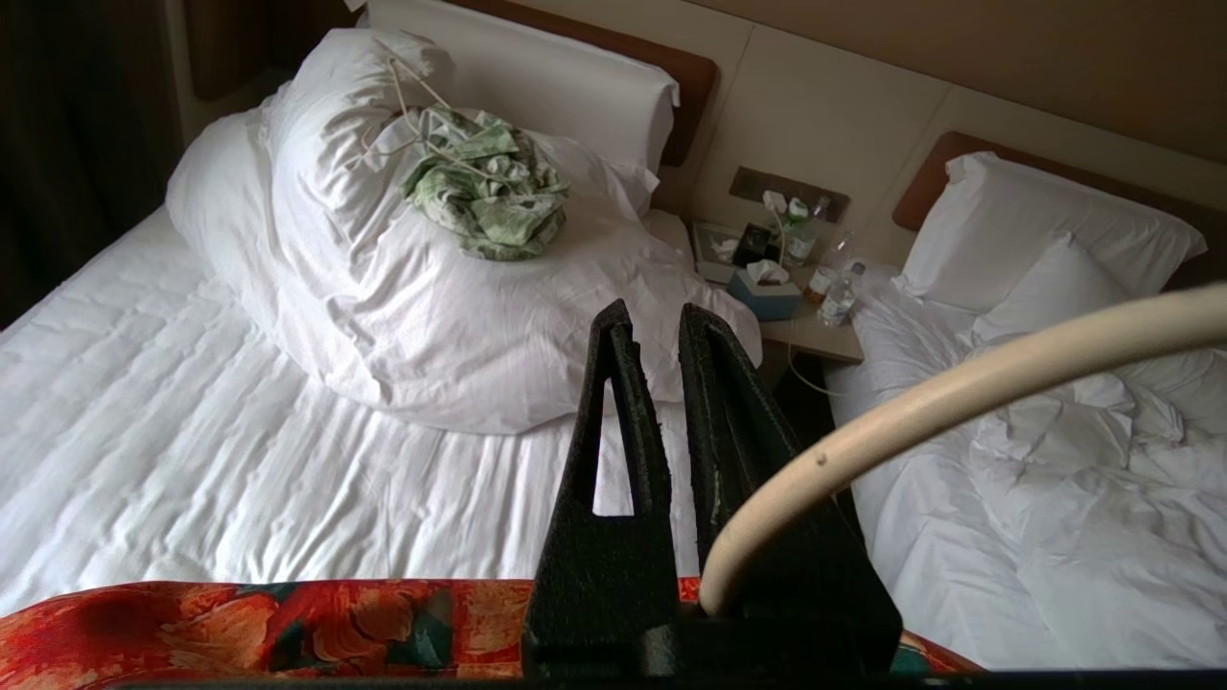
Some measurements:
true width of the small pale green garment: 28.7 centimetres
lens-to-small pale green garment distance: 96.0 centimetres
